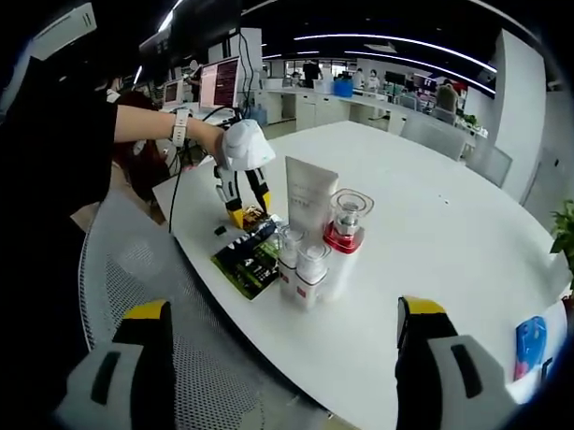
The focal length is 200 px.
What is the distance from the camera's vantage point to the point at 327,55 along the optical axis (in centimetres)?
410.9

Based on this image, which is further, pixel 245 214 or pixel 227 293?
pixel 245 214

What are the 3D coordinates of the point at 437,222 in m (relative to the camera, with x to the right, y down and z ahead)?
(0.373, 0.020, 0.383)

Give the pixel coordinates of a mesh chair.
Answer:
(146, 300)

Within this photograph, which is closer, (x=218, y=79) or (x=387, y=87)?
(x=218, y=79)

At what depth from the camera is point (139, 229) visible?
272mm

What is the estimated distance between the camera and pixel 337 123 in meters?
1.03

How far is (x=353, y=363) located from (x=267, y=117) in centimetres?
397.0

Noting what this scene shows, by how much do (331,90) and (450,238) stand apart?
2.97 meters

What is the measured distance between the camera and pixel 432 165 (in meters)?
0.65

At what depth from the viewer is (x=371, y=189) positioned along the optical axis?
0.49m

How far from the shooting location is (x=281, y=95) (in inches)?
135.35

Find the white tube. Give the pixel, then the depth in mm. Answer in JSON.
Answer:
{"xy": [309, 195], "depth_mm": 194}

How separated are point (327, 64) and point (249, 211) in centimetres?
589.2

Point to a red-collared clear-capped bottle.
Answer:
(342, 239)

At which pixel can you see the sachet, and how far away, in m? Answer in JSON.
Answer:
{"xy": [250, 258], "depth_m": 0.322}

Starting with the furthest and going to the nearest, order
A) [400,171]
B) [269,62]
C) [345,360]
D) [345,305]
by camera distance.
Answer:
[269,62], [400,171], [345,305], [345,360]

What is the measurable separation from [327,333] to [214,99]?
2.852ft

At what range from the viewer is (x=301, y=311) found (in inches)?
9.83

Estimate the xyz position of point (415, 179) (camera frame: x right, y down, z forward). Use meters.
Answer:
(0.422, -0.115, 0.541)

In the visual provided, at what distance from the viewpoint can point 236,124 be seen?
24.4cm
